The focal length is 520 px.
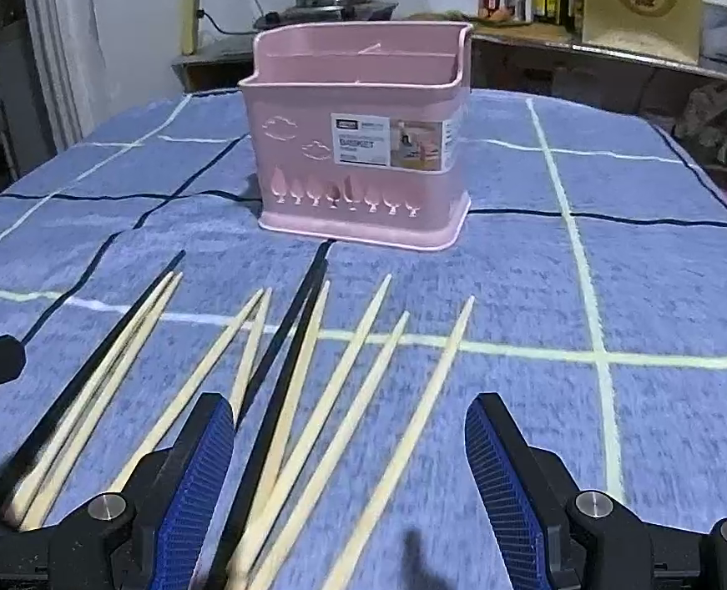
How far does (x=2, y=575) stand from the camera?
0.189ft

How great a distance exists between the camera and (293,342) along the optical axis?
264 mm

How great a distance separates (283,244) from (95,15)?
112.3 cm

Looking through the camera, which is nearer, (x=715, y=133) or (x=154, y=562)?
(x=154, y=562)

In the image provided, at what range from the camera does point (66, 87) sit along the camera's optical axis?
110.3 centimetres

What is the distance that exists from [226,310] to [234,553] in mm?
156

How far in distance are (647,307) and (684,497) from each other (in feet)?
0.423

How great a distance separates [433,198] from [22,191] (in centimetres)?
46.6

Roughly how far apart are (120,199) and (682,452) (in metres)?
0.471

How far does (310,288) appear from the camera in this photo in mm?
305

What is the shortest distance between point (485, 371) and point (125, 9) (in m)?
1.337

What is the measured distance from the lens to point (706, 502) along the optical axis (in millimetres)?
166

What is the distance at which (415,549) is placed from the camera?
170 mm

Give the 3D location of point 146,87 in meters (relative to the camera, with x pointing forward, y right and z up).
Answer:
(1.251, -0.600, 0.574)

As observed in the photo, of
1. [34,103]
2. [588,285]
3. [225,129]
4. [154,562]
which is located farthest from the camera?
[34,103]

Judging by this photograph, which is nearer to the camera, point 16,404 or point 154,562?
point 154,562

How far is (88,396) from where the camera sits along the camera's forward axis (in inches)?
9.27

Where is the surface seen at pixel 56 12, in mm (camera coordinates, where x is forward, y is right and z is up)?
(979, -770, 707)

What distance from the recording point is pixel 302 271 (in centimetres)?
32.0

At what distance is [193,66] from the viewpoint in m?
1.358

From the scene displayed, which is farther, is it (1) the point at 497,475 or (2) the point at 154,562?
(1) the point at 497,475

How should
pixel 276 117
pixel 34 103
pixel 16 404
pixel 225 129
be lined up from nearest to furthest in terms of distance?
pixel 16 404 < pixel 276 117 < pixel 225 129 < pixel 34 103

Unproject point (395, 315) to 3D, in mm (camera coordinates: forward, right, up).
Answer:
(281, 17, -11)
